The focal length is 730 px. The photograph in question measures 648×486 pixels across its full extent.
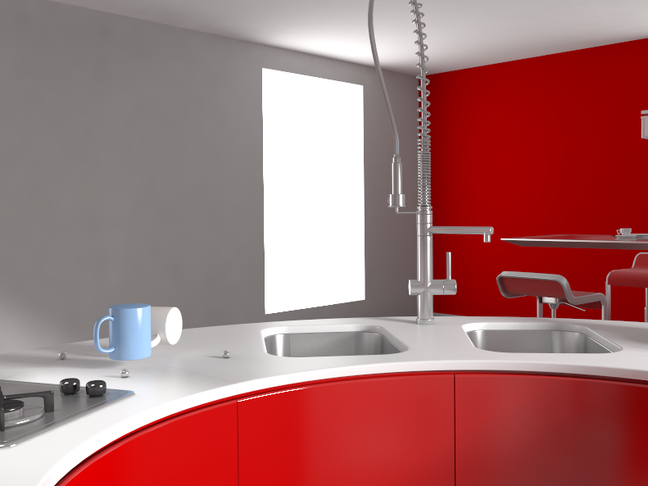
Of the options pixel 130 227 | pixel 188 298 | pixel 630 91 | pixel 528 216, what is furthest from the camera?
pixel 528 216

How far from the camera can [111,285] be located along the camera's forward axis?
5188mm

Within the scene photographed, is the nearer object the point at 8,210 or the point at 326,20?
the point at 8,210

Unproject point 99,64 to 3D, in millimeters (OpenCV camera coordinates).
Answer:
(-1576, -1254, 5076)

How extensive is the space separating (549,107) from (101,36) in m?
3.99

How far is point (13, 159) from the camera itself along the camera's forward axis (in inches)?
184

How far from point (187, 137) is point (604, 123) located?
11.8 feet

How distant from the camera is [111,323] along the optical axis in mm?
1406

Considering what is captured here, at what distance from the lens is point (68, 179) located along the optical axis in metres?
4.94

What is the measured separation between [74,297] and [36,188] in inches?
30.7

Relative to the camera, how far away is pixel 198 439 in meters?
1.22

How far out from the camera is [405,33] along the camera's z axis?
19.1ft

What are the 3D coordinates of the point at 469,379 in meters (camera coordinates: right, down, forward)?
(0.29, 0.27, 1.47)

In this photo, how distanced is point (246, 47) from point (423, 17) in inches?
60.8

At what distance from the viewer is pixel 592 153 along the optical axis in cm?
643

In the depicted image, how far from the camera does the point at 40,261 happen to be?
4.81 m

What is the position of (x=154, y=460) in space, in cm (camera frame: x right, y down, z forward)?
(-26, 34, 113)

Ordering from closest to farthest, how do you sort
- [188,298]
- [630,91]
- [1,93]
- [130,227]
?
[1,93]
[130,227]
[188,298]
[630,91]

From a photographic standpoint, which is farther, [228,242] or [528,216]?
[528,216]

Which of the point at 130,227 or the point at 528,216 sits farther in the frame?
the point at 528,216

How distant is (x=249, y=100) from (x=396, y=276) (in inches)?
99.4

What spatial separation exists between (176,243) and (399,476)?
4336 millimetres

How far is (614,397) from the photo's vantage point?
139 cm
